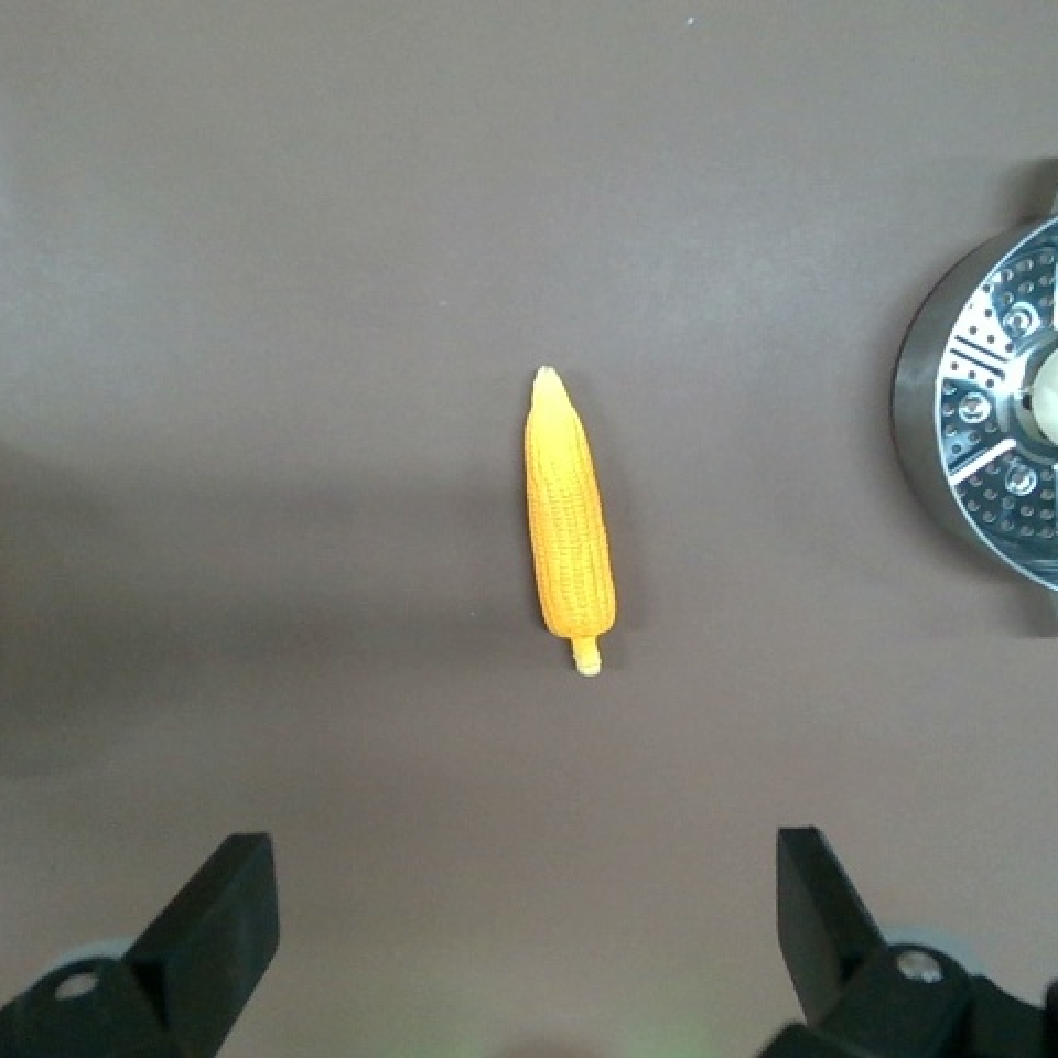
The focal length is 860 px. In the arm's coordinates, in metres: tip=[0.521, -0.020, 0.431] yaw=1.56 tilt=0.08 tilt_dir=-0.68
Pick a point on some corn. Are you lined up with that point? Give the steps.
Corn: at (567, 538)
Spot straight below the gripper: (592, 514)
Offset right in the image ≈ -0.017 m
Offset up in the image ≈ -0.014 m
Image right, in the arm's axes = (cos(yaw), sin(yaw)) = (cos(1.56), sin(1.56)) = (0.011, 1.000)
Image up, in the arm's axes = (-sin(yaw), cos(yaw)) = (-1.000, 0.011)
Move = offset right × image right + offset up × image up = -0.017 × (0.011, 1.000) + (-0.014) × (-1.000, 0.011) = (0.014, -0.017) m
Target = tip + move = (0.521, -0.020) + (0.014, -0.017) = (0.535, -0.037) m
Distance to move = √(0.014² + (-0.017)²) = 0.022 m
Lined up (within 0.02 m)? 0.022 ≥ 0.02, so no
